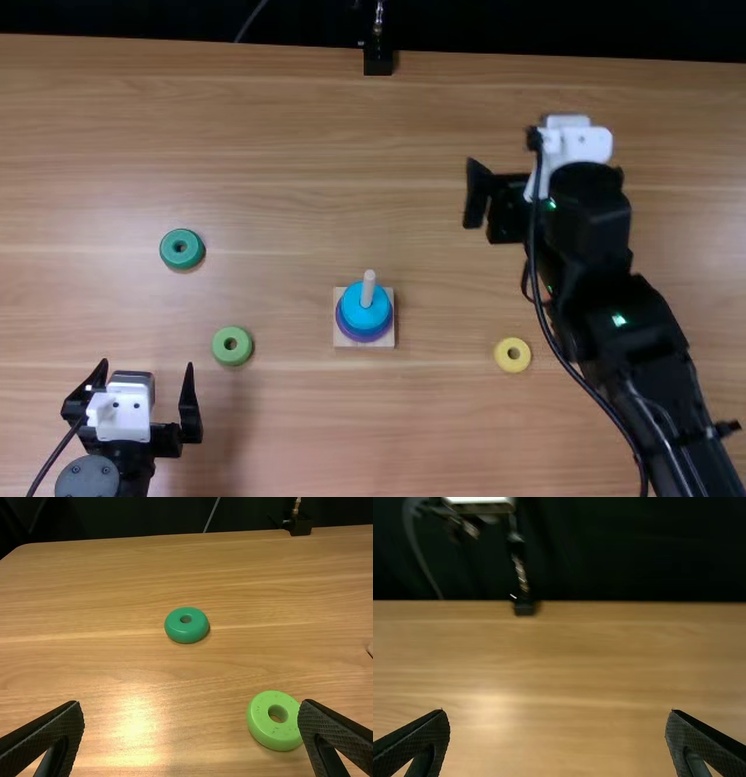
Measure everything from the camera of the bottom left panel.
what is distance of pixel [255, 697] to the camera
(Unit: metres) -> Pixel [255, 697] sits about 0.212 m away.
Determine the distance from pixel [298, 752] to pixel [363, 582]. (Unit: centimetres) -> They're about 33.0 cm apart.
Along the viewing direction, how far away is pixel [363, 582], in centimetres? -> Pixel [363, 582] sits about 37.7 cm away.
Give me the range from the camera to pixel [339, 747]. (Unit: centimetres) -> Around 6.1 cm.
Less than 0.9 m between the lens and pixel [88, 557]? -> yes
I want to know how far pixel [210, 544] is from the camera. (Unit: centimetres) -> About 51.5 cm.
